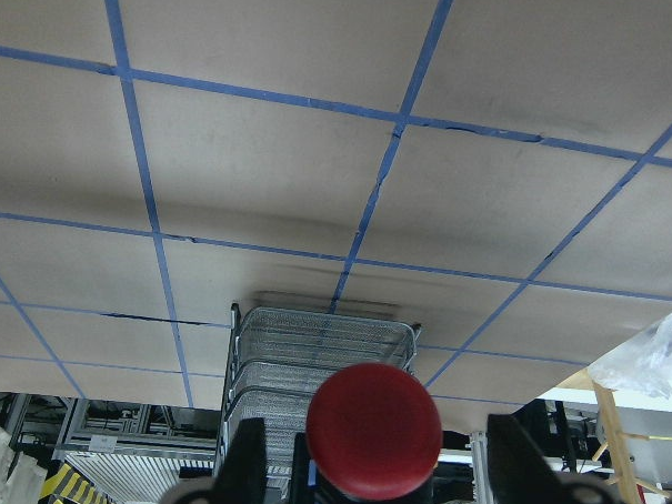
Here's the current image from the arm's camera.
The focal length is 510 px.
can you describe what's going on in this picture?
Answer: the camera looks across a pale surface marked with a grid of blue lines, with a round red object held up close near the bottom. behind it there's a metal wire rack, and some cluttered equipment sits along the lower edge. a wooden frame and some clear plastic show at the right.
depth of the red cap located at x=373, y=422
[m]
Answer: 0.19
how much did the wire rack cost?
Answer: i can't tell the price of the rack from a photo.
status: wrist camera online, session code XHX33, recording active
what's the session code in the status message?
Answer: the session code is XHX33.
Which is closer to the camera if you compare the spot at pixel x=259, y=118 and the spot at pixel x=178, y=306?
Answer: spot at pixel x=259, y=118
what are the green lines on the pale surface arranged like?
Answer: they're blue, not green, and form a grid.
